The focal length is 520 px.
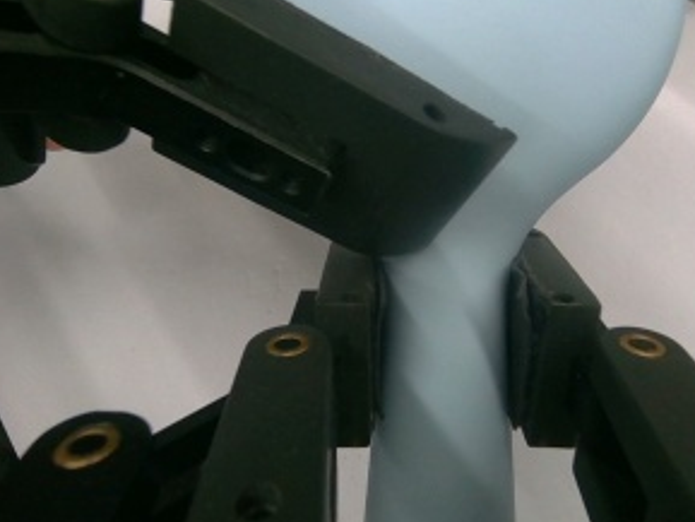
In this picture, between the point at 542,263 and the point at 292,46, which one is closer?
the point at 292,46

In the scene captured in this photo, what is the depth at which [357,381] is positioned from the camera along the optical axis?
7.5 centimetres

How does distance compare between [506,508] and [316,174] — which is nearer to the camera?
[316,174]

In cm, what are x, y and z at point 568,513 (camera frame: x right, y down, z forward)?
(6.3, 7.2, 14.6)

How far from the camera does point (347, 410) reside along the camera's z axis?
0.07 m

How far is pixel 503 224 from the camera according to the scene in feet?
0.27

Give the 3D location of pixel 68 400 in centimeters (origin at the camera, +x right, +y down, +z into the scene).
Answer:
(-9.1, 4.6, 18.0)

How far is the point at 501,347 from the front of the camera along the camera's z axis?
0.08 m

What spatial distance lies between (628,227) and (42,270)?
0.705 ft

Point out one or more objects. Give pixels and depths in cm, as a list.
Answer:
- thin handle (438,443): 8.2 cm

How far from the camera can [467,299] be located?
0.08 m

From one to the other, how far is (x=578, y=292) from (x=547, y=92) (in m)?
0.03

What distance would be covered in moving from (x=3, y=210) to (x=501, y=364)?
21.1 centimetres

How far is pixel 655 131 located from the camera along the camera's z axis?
0.636 ft

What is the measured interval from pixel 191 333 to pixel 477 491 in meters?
0.13

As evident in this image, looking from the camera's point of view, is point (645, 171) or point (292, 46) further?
point (645, 171)

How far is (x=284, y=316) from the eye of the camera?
0.18m

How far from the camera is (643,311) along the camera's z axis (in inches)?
6.52
